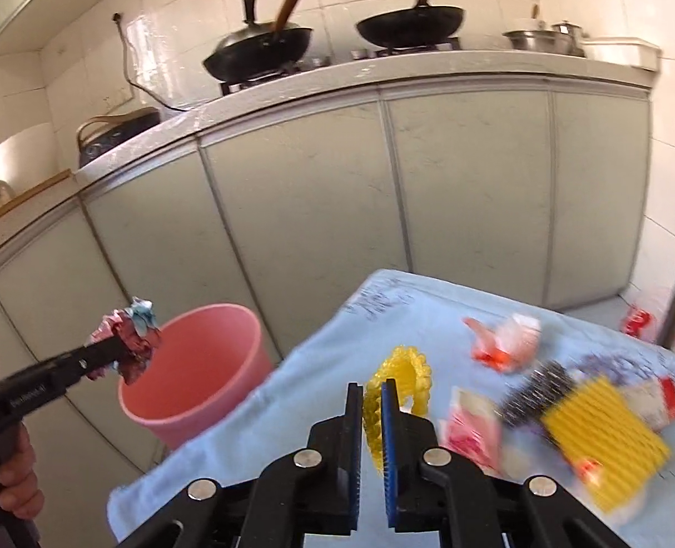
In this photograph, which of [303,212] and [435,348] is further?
[303,212]

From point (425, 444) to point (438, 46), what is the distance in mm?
999

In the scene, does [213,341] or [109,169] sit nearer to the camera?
[213,341]

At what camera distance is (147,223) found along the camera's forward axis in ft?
2.45

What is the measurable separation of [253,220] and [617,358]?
72.0 centimetres

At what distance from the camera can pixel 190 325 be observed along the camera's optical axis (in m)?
0.50

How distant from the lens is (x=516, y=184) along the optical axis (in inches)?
28.05

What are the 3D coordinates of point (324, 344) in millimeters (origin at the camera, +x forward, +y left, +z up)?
(368, 14, -76)

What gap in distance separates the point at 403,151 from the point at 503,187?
255 mm

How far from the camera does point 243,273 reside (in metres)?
0.83

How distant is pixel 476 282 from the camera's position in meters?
0.85

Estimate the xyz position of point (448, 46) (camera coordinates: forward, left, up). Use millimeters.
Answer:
(754, -285, 635)

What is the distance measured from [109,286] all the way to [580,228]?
50.90 inches

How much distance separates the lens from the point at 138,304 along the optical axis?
23.6 cm

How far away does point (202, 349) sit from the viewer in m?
0.51

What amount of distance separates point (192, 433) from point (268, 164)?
1.808ft

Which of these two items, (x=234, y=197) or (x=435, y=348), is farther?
(x=234, y=197)

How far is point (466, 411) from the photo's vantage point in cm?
22.8

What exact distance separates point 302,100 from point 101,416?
2.745 feet

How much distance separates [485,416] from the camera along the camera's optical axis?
0.23 meters

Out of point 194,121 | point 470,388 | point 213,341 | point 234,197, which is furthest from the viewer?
point 234,197

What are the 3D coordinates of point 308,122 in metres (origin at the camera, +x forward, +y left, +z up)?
(0.654, 0.064, 0.311)

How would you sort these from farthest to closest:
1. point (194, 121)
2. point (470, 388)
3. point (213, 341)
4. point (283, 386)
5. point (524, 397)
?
point (194, 121)
point (213, 341)
point (283, 386)
point (470, 388)
point (524, 397)
